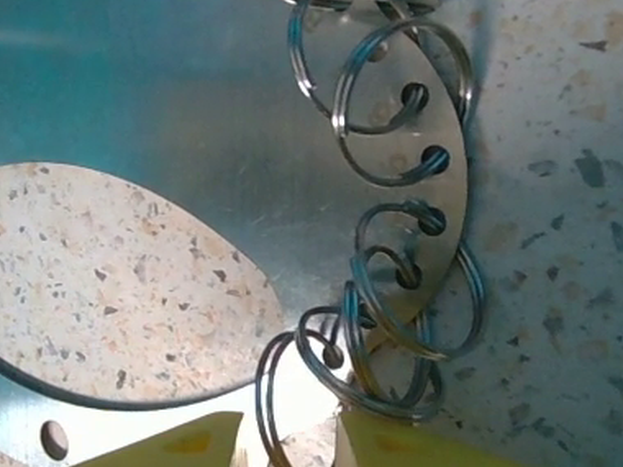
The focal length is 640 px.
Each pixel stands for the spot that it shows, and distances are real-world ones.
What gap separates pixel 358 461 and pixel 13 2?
0.117 meters

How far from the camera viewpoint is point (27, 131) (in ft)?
0.446

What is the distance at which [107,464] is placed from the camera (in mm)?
74

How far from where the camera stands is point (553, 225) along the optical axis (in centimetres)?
8.9

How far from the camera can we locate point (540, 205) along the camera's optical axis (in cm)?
8.9

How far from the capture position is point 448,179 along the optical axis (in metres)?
0.094

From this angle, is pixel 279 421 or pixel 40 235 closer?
pixel 279 421

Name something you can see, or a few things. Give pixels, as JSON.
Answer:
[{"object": "keyring", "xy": [113, 84]}]

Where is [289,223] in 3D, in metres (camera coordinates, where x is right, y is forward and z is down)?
(-0.004, 0.108, -0.002)

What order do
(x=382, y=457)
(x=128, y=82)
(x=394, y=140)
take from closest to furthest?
1. (x=382, y=457)
2. (x=394, y=140)
3. (x=128, y=82)

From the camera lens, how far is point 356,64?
98 mm

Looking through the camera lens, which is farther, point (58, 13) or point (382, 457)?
point (58, 13)

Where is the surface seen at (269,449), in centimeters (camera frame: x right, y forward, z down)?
(-0.8, 11.6, 3.8)

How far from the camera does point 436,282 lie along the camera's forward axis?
96 mm

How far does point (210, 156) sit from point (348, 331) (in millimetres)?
40

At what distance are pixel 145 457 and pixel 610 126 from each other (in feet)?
0.234

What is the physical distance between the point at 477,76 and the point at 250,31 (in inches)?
1.55

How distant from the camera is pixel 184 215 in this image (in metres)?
0.119
